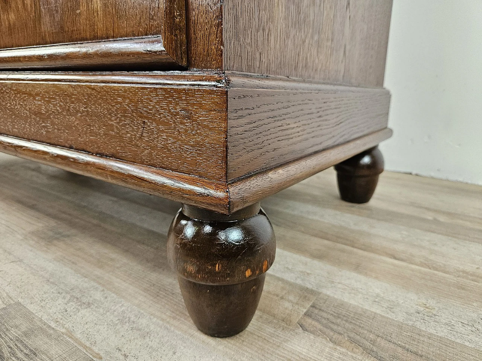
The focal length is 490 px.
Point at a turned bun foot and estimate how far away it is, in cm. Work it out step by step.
Location: (221, 265)
Opposite edges: (220, 214), (222, 336)
Size in the image = sqrt((222 - 220)**2 + (336 - 214)**2) = 122 px
Physical size ~ 12.0 cm
Distance from the camera = focal length * physical size / size in the image = 490 * 12.0 / 122 = 48.2 cm
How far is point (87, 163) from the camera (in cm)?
53.0
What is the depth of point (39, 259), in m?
0.668
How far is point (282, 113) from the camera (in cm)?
49.6
